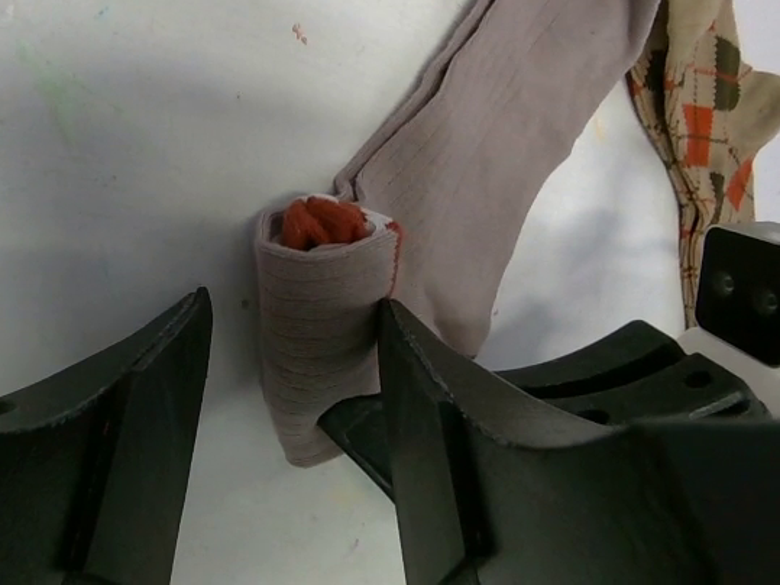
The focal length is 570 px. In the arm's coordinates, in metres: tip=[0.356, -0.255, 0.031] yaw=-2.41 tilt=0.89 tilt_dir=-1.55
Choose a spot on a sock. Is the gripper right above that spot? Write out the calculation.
Sock: at (460, 158)
Spot straight below the gripper: (293, 308)
Error right in the picture ≈ 0.080 m
Error up in the picture ≈ 0.033 m
Picture right, in the arm's axes = (cos(yaw), sin(yaw)) = (cos(-2.41), sin(-2.41)) = (-0.744, -0.668)
Picture up, in the arm's axes = (-sin(yaw), cos(yaw)) = (0.668, -0.744)
Move = error right × picture right + error up × picture up = 0.080 × (-0.744, -0.668) + 0.033 × (0.668, -0.744) = (-0.037, -0.078) m
Goal = tip + move = (0.356, -0.255) + (-0.037, -0.078) = (0.319, -0.333) m
Length of the move = √((-0.037)² + (-0.078)²) = 0.086 m
Lined up (within 0.02 m)? 0.086 ≥ 0.02, so no
